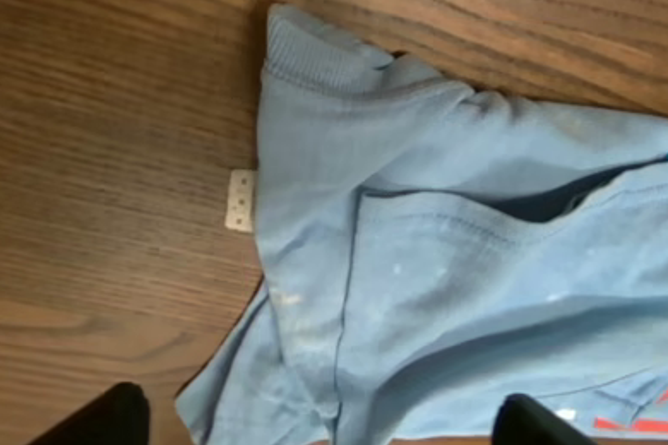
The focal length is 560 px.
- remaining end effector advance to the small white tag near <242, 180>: 12cm
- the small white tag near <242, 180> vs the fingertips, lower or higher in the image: Higher
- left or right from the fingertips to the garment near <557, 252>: Right
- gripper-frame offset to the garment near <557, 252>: 9cm to the right, 4cm down and 12cm forward
